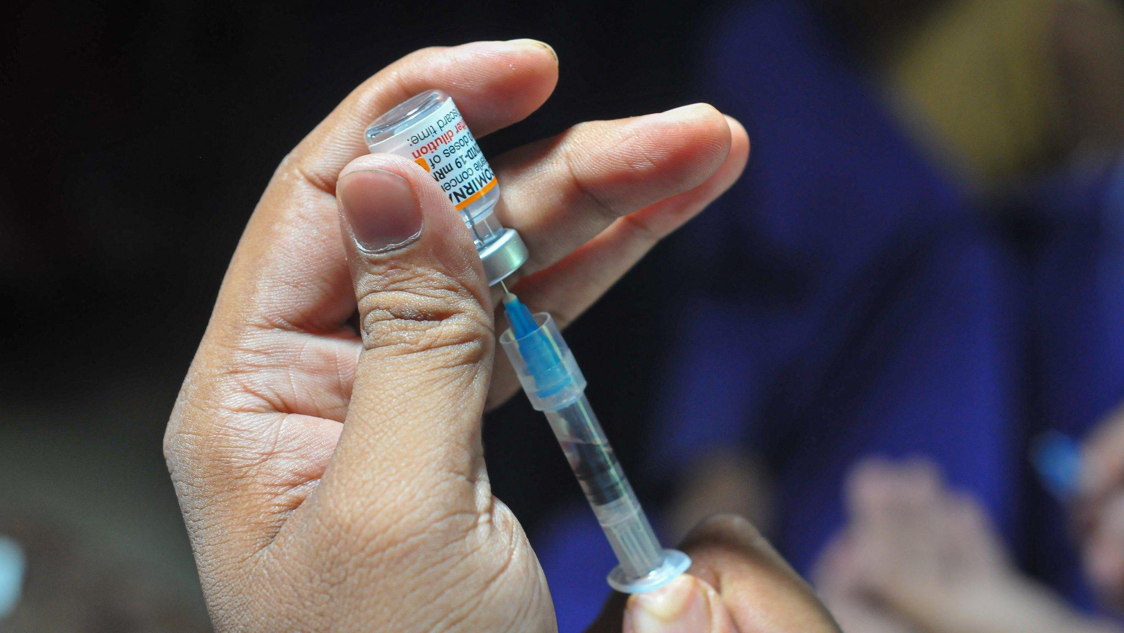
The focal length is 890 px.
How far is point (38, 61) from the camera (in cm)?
19.4
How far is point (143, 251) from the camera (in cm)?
20.4
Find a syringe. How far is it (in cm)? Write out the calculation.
Location: (587, 447)
Opposite edges: (504, 287), (659, 587)
Apparent size = √((659 − 504)² + (587 − 287)²) = 338 px
True size ≈ 6.0 cm
Distance from the camera = focal length × true size ÷ apparent size = 890 × 6.0 ÷ 338 = 15.8 cm
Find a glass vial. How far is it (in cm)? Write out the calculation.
Location: (451, 171)
Opposite edges: (404, 101), (518, 266)
Apparent size = √((518 − 404)² + (266 − 101)²) = 201 px
True size ≈ 3.2 cm
Distance from the camera = focal length × true size ÷ apparent size = 890 × 3.2 ÷ 201 = 14.2 cm
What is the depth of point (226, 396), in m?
0.153
